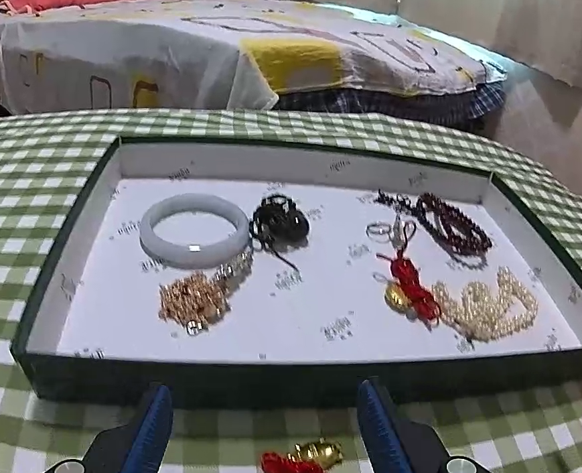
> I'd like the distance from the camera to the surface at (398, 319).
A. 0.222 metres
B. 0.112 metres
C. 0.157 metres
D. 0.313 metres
A
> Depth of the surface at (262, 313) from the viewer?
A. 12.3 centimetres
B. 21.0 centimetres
B
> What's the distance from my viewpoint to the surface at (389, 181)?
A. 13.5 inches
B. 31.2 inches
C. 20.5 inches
A
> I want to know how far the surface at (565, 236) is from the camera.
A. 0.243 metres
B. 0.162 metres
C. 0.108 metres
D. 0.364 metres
D
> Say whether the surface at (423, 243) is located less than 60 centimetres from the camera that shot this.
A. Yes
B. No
A
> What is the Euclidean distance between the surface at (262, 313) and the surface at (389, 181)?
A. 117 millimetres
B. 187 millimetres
B
